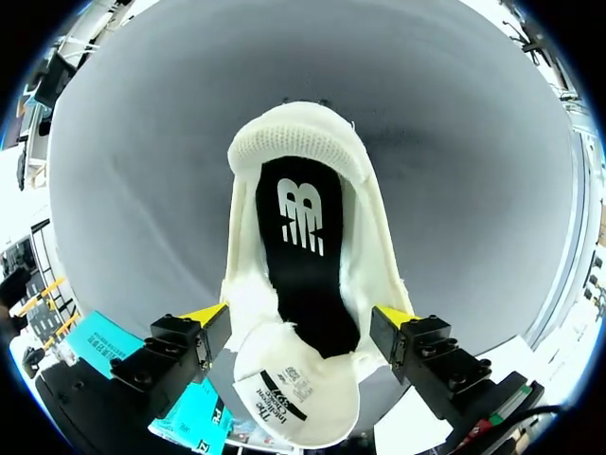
- How much distance separates the camera from the surface at (197, 337)?
- 64 millimeters
- the depth at the surface at (386, 106)?
- 141 millimeters
- how much deeper in the frame is the surface at (166, 289) than the surface at (228, 222)
- 35 millimeters
- Guess how far the surface at (192, 325) is from the lens.
- 68 millimeters
